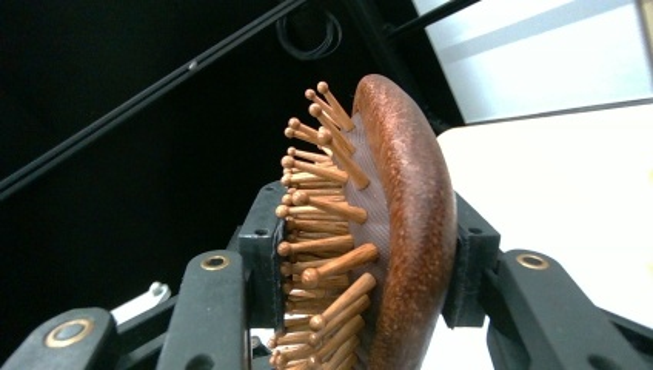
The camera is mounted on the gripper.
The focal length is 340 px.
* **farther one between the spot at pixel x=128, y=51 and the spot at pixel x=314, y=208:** the spot at pixel x=128, y=51
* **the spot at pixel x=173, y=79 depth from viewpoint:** 109 centimetres
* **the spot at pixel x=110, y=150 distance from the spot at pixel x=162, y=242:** 36 centimetres
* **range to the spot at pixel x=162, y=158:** 115 centimetres
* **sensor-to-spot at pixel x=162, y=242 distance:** 120 centimetres
